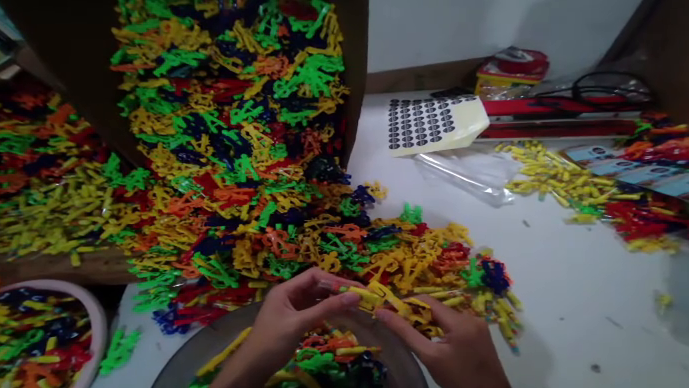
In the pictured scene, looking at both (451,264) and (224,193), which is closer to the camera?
(451,264)

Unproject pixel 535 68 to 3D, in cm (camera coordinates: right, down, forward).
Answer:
(57.1, -49.4, 103.3)

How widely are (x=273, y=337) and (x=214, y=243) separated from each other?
0.36 m

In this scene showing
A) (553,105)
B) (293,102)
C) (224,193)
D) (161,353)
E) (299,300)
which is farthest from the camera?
(553,105)

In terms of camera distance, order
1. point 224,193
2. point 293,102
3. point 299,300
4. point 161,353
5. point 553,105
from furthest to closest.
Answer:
point 553,105 → point 293,102 → point 224,193 → point 161,353 → point 299,300

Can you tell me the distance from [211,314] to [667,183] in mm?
956

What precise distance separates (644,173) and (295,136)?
2.574ft

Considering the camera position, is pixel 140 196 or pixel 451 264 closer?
pixel 451 264

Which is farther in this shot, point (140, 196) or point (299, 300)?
point (140, 196)

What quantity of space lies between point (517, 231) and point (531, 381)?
0.36 metres

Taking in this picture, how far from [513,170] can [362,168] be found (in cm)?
37.8

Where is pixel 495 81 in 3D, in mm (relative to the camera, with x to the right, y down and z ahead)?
(459, -451, 1043)

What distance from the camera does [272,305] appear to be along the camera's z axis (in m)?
0.28

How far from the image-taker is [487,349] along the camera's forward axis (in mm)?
241

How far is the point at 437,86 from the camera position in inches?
46.11

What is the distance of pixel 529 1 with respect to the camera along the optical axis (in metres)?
1.06

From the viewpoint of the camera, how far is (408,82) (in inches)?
46.55

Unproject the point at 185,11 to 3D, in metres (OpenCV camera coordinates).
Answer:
(-0.316, -0.471, 0.674)

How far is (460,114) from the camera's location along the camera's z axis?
0.92m

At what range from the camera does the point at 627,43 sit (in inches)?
43.26

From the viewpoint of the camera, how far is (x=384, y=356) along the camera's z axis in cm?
40.5

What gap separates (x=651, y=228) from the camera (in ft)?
2.08

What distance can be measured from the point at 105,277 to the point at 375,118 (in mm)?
909
